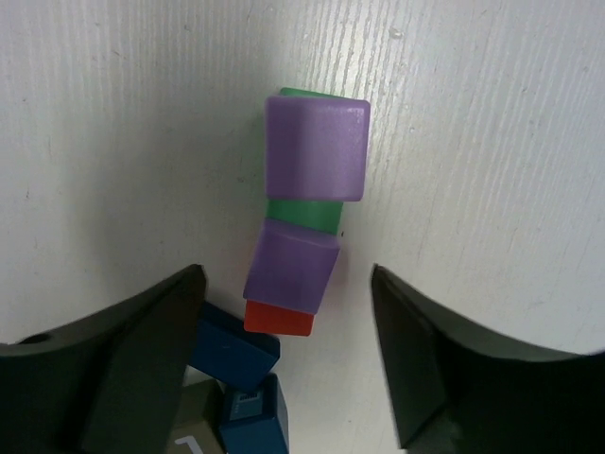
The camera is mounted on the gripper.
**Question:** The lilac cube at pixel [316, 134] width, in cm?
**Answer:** 3 cm.

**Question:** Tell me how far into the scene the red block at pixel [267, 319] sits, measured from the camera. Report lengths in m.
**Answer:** 0.16 m.

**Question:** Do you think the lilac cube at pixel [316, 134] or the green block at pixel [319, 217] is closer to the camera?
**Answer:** The lilac cube.

